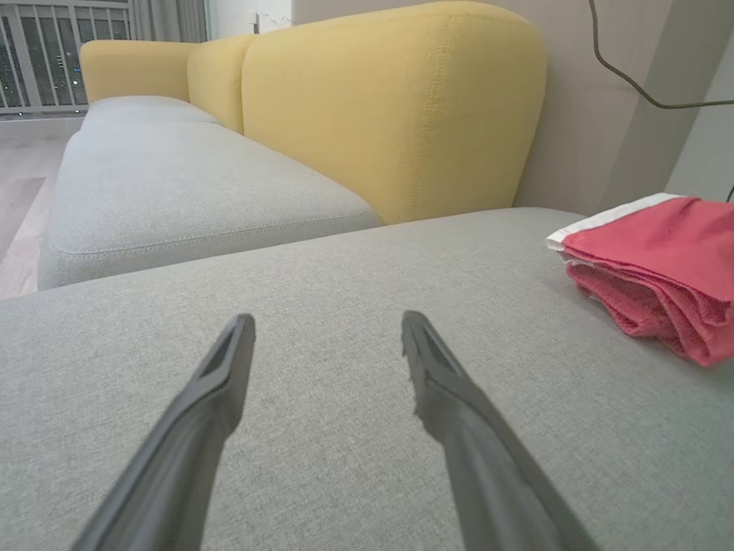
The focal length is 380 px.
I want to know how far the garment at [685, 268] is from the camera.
0.301 metres
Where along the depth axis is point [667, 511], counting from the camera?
0.204 metres
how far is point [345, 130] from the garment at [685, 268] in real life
0.665 metres
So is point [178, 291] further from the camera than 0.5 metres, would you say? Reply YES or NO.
NO
